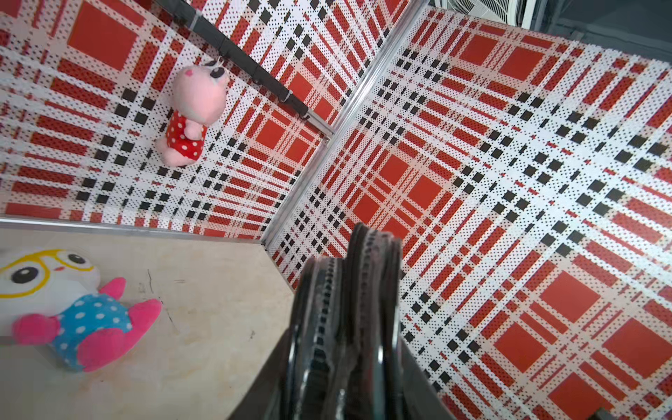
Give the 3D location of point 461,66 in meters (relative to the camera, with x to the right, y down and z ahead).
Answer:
(0.343, -0.371, 0.662)

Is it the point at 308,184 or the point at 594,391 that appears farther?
the point at 308,184

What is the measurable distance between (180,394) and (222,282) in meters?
0.254

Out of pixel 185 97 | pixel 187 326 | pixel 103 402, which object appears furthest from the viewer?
pixel 187 326

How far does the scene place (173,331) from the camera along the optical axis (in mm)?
434

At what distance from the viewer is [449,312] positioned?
1.912ft

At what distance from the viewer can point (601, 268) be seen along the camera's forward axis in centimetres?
46.2

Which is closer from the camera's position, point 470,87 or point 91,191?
point 91,191

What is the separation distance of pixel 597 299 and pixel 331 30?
81.4cm

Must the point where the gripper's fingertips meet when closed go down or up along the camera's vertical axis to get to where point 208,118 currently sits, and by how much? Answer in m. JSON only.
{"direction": "up", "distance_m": 0.211}

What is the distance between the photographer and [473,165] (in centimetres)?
60.6

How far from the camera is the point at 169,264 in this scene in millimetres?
543

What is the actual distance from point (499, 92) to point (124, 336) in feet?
2.862

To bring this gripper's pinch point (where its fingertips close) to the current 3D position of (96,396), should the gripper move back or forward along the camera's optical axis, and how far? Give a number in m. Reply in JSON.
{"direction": "forward", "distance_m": 0.215}

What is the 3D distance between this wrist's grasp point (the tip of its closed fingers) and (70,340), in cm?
41.0

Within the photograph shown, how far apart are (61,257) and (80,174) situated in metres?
0.232

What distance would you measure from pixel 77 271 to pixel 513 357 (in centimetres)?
80.1

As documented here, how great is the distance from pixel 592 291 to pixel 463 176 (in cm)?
32.6

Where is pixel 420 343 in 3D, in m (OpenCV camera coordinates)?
(0.207, 0.326, 0.606)

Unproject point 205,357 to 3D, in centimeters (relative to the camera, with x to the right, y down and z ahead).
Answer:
(-24.5, 25.7, 43.3)

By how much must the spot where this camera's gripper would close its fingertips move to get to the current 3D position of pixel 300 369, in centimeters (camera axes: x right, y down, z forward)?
(-1.1, -1.0, -3.2)

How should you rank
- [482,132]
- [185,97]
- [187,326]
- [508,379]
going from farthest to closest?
[482,132] > [508,379] > [187,326] > [185,97]

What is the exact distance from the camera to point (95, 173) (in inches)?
19.42

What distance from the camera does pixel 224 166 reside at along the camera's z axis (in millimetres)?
669

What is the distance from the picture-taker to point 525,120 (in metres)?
0.566

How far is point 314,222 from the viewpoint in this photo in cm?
84.5

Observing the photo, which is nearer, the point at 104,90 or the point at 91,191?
the point at 104,90
